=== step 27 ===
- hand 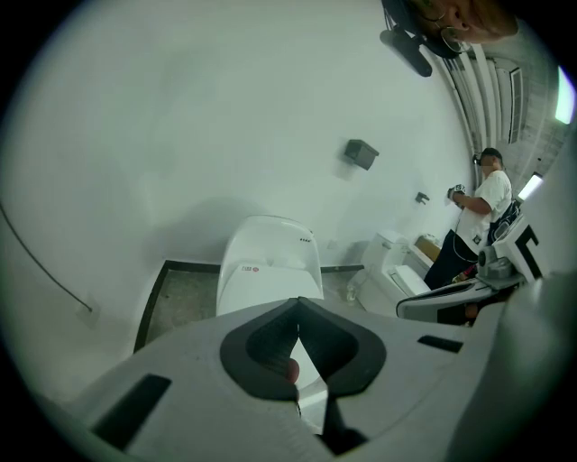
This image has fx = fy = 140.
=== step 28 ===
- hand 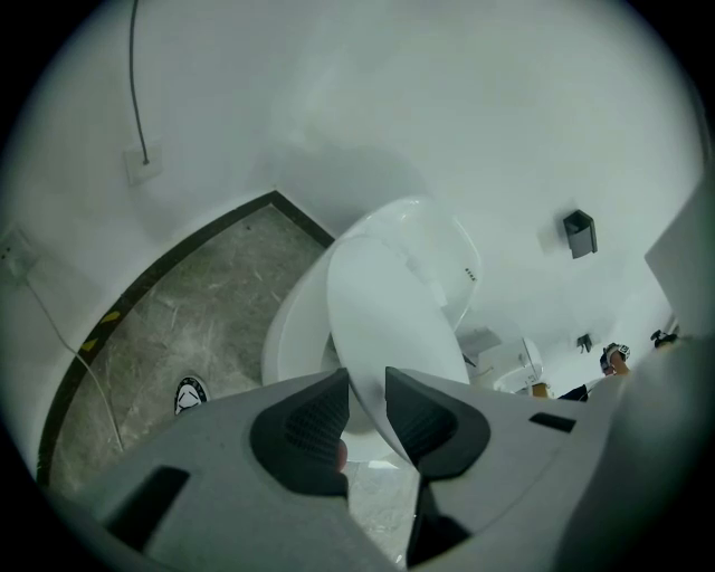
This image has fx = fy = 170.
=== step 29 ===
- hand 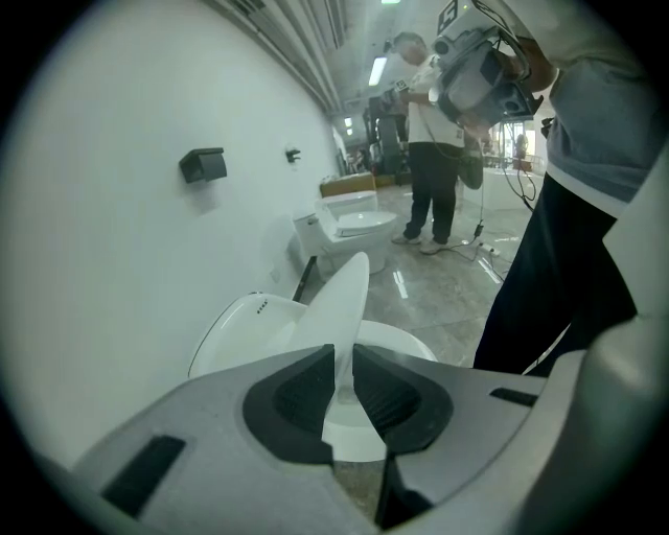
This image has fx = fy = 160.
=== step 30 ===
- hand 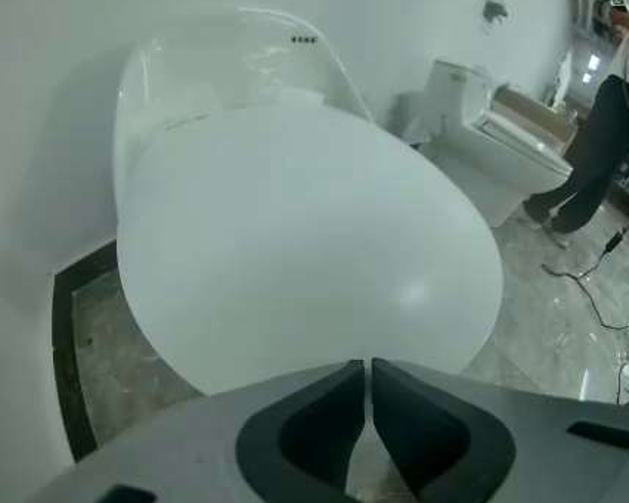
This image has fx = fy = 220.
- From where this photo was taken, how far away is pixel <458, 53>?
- approx. 85.8 cm
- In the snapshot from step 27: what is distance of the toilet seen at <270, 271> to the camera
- approx. 51.3 cm
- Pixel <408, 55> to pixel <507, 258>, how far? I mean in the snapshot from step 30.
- approx. 102.1 cm
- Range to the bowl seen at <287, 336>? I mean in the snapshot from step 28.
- approx. 21.4 cm
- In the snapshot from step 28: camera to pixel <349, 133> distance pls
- approx. 50.7 cm
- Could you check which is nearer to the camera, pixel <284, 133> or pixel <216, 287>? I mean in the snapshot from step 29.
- pixel <216, 287>
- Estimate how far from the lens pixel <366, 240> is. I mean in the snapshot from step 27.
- approx. 124.5 cm
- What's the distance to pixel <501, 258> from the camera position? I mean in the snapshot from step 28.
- approx. 65.2 cm
